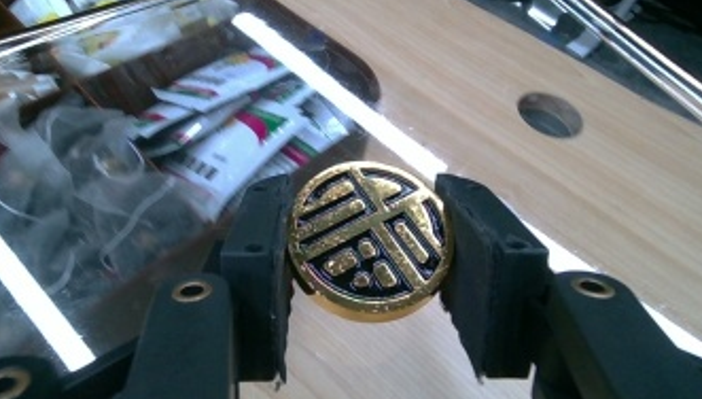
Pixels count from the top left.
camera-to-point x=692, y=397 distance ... 51 millimetres.
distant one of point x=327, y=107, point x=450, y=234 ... Point x=327, y=107.
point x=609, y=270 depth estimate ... 279 millimetres.
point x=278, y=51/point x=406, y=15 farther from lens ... Point x=406, y=15.
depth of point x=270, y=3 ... 285 millimetres.
